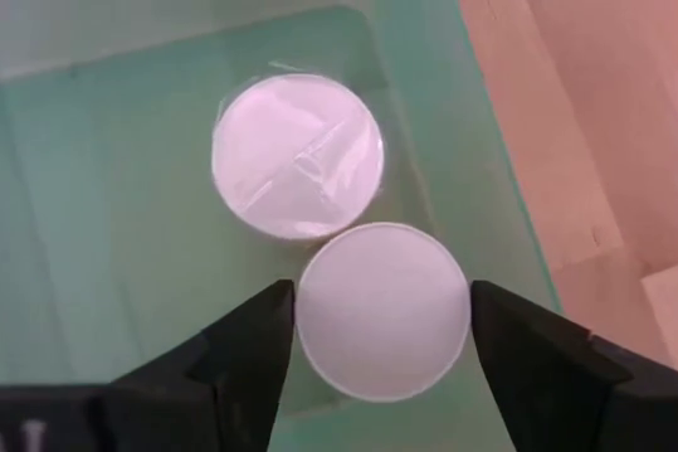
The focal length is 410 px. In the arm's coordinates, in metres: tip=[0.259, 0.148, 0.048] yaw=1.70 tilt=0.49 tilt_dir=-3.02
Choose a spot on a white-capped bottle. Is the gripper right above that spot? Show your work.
White-capped bottle: at (383, 290)
Where the gripper would land: (389, 295)
Error right in the image: about -0.002 m
Error up in the image: about 0.001 m
Image right, in the arm's axes = (cos(yaw), sin(yaw)) = (cos(1.70), sin(1.70)) = (-0.129, 0.992)
Image up, in the arm's axes = (-sin(yaw), cos(yaw)) = (-0.992, -0.129)
Move = error right * image right + error up * image up = -0.002 * (-0.129, 0.992) + 0.001 * (-0.992, -0.129) = (-0.001, -0.002) m
Target = tip + move = (0.259, 0.148) + (-0.001, -0.002) = (0.258, 0.146) m
Length of the move = sqrt((-0.001)^2 + (-0.002)^2) = 0.002 m
Lined up (within 0.02 m)? 0.002 < 0.02, so yes
